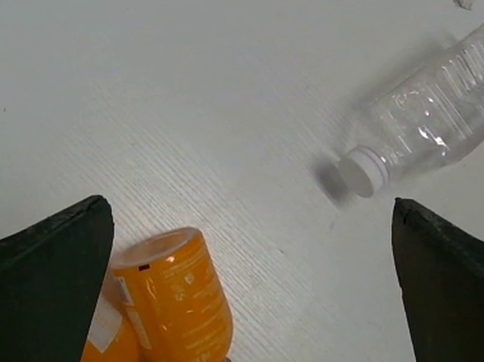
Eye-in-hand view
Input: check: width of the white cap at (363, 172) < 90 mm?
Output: Yep.
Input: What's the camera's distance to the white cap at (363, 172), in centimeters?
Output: Somewhere near 39.4 cm.
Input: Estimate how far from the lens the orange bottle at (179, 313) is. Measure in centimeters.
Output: The camera is 30.9 cm from the orange bottle at (179, 313).
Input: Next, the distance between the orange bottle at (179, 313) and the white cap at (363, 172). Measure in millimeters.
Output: About 176 mm apart.
